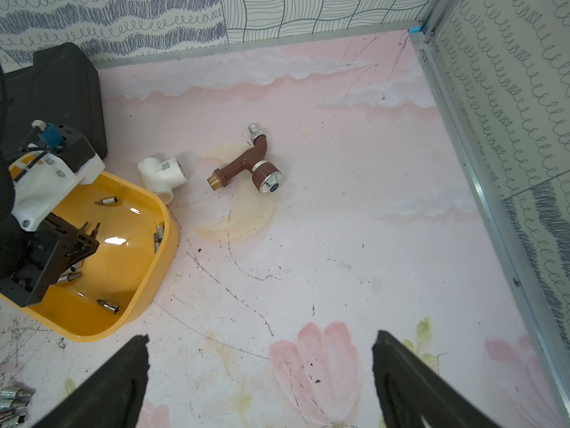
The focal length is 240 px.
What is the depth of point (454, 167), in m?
0.35
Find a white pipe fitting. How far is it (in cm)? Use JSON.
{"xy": [162, 176], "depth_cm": 33.1}
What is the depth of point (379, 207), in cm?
33.8
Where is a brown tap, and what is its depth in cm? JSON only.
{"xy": [267, 177], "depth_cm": 32.0}
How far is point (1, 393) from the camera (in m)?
0.28
